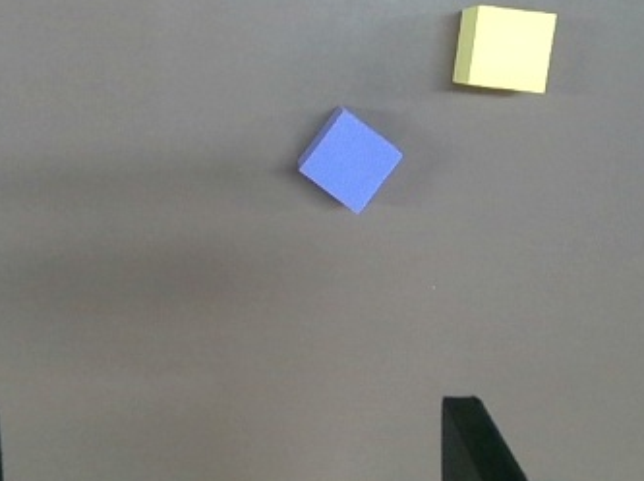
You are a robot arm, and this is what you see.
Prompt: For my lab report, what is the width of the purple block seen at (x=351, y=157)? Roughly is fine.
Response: 6 cm

